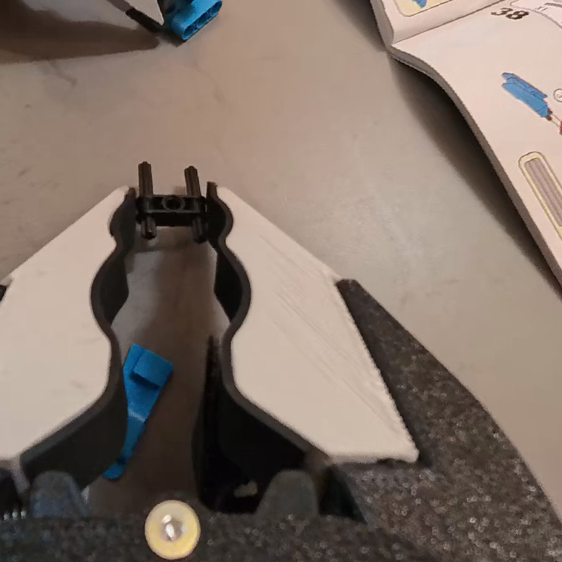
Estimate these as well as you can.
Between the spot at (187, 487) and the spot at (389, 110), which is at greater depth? the spot at (389, 110)
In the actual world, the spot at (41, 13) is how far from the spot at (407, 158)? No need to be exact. 16 cm
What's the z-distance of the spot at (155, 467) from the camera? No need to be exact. 14 cm
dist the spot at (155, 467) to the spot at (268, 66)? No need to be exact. 15 cm
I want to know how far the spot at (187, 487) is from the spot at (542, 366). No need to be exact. 12 cm
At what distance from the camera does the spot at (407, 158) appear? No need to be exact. 18 cm
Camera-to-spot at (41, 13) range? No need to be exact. 16 cm
